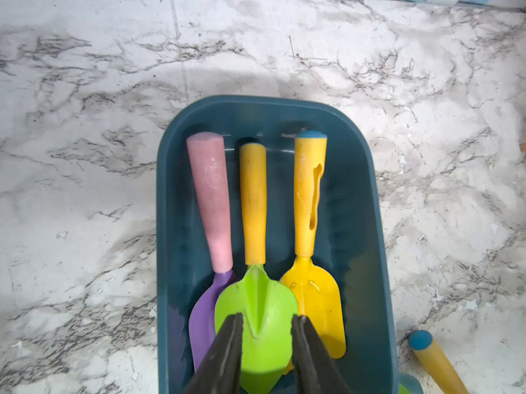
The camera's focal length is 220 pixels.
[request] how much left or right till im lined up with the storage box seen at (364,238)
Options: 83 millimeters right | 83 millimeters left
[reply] 83 millimeters right
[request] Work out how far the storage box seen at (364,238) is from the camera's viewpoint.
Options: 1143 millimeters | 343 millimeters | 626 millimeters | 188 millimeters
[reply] 188 millimeters
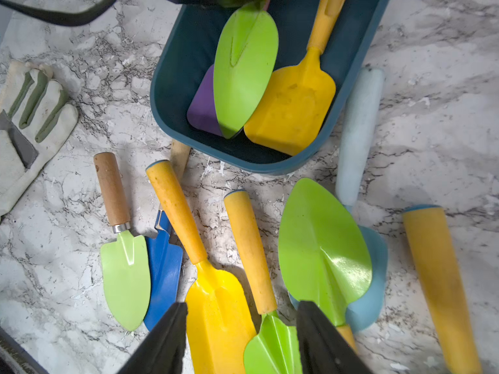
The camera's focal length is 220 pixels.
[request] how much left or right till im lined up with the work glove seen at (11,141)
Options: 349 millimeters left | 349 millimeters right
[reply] 349 millimeters left
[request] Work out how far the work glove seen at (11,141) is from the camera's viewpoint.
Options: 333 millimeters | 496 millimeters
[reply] 333 millimeters
